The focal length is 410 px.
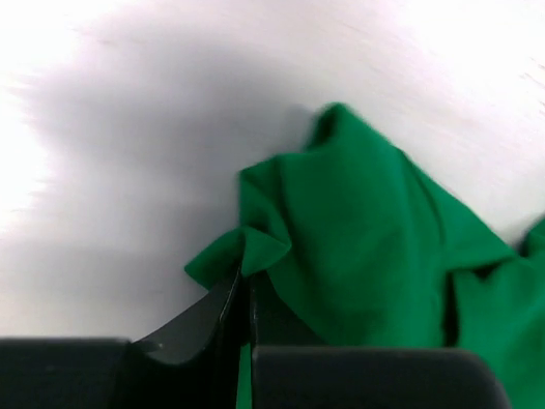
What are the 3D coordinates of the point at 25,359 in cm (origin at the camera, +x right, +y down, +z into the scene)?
(-2.1, 1.3, 3.2)

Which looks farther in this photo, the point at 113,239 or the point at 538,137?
the point at 538,137

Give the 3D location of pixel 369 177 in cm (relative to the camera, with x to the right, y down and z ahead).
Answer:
(3.6, -1.0, 15.1)

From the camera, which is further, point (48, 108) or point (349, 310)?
point (349, 310)

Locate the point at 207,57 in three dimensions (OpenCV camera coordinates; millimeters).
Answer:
(-20, -44, 124)

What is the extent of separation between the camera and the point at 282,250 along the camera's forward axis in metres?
0.145

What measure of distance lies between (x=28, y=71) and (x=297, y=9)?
80 millimetres

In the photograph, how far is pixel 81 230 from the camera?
12.5 centimetres

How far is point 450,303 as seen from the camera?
0.195 metres

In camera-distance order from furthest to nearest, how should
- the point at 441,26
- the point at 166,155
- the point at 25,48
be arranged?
the point at 441,26
the point at 166,155
the point at 25,48

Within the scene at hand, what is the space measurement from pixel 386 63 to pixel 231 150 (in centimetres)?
6.4

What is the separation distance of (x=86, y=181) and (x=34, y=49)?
0.038m

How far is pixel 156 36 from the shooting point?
11.7 cm

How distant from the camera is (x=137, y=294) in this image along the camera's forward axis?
13.9 centimetres

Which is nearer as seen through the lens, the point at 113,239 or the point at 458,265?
the point at 113,239

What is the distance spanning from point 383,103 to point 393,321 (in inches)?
3.32

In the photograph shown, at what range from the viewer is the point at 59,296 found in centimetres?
12.9

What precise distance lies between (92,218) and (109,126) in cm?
2.9

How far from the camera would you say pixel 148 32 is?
11.6 centimetres

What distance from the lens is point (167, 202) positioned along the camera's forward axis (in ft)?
0.436

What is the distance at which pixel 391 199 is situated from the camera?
0.511 feet

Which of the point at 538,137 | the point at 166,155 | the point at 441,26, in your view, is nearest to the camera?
the point at 166,155

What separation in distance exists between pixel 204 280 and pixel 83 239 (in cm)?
4.2
